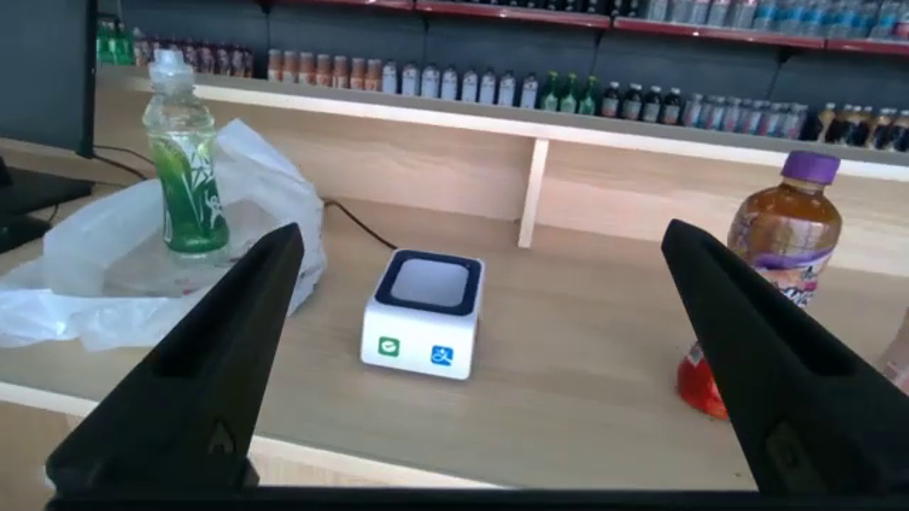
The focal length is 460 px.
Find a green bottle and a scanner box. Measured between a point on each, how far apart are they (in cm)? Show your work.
Green bottle: at (185, 178), depth ≈ 45.8 cm
Scanner box: at (422, 314), depth ≈ 34.8 cm
Offset in the image plane ≈ 27.2 cm
Depth offset = 45.8 − 34.8 = 11.0 cm
Straight-line distance = √(offset in the image plane² + depth offset²) = √(27.2² + 11.0²) = 29.3 cm
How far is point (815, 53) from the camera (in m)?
1.84
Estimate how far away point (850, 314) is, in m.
0.54
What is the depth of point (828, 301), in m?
0.56
